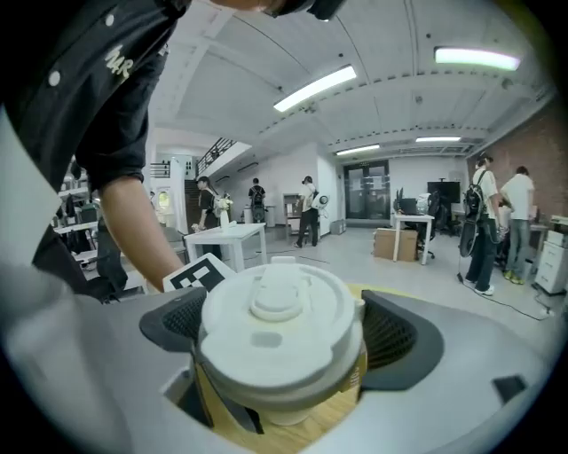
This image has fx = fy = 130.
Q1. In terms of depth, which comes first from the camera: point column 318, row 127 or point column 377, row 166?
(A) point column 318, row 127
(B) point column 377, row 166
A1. A

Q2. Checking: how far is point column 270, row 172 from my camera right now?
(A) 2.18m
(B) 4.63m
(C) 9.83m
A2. B

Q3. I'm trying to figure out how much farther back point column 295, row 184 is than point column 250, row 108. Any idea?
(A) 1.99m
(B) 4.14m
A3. A

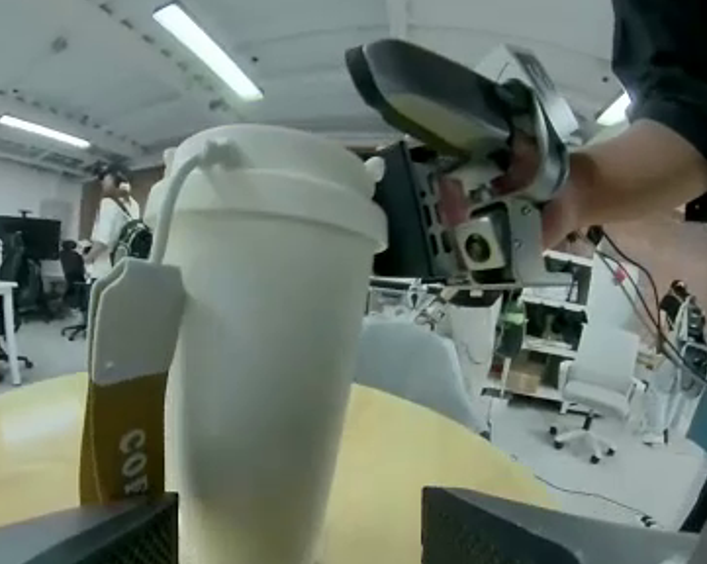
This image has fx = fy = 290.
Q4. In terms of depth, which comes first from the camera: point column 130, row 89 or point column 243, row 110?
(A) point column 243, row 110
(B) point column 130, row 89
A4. B

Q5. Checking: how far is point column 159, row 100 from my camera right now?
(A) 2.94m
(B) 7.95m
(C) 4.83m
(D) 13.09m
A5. A

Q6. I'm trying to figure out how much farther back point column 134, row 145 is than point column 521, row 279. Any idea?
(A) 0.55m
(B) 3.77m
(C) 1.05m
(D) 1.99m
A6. B

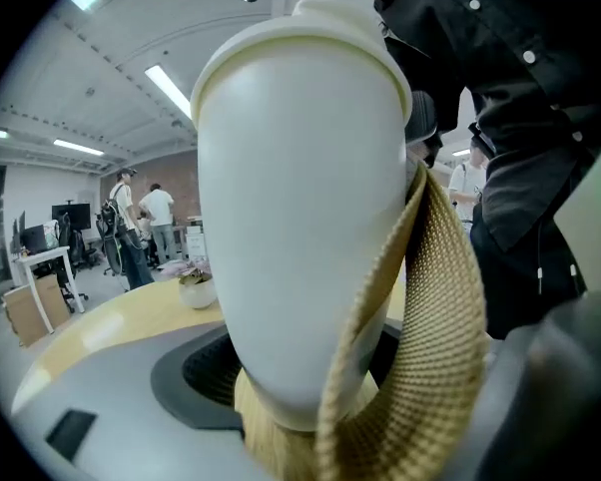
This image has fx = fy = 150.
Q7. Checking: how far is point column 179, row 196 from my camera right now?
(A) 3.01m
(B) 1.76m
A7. A

